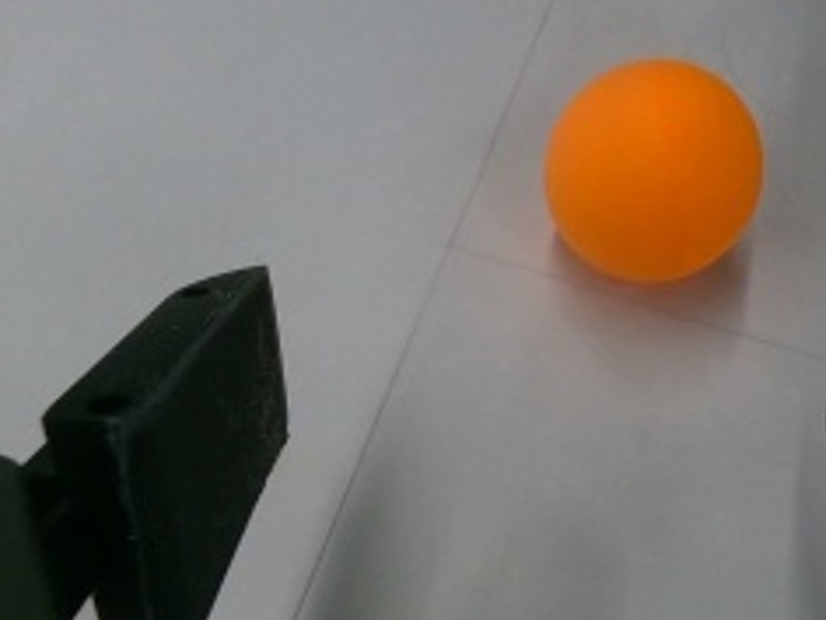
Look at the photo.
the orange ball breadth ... 0.038 metres
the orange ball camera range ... 0.126 metres
